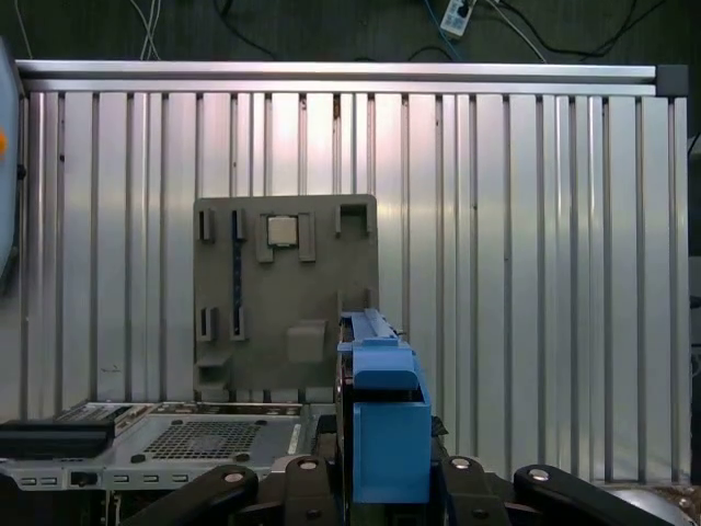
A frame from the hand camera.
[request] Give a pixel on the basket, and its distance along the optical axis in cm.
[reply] No basket in view, so I can't say.
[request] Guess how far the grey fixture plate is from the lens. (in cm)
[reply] Depth: 49.2 centimetres.
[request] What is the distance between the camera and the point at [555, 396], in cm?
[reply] 50.6 centimetres from the camera.
